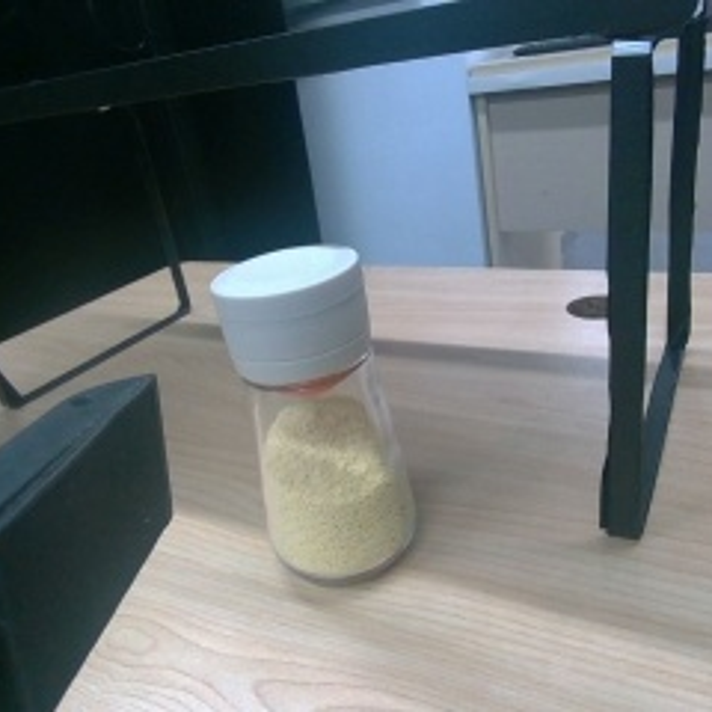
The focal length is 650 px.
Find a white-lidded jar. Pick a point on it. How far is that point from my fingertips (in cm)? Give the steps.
Where the fingertips would meet: pixel (457, 393), depth ≈ 11.2 cm
White-lidded jar: pixel (289, 295), depth ≈ 24.4 cm
Forward = object depth - fingertip depth = 24.4 - 11.2 = 13.2 cm
Right of the fingertips ≈ -5.3 cm
Down from the fingertips ≈ -2.9 cm
Straight-line distance = sqrt(forward^2 + right^2 + down^2) = sqrt(13.2^2 + (-5.3)^2 + (-2.9)^2) = 14.5 cm
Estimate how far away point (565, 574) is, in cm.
32.0
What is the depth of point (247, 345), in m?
0.256
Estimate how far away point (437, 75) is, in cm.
187.4
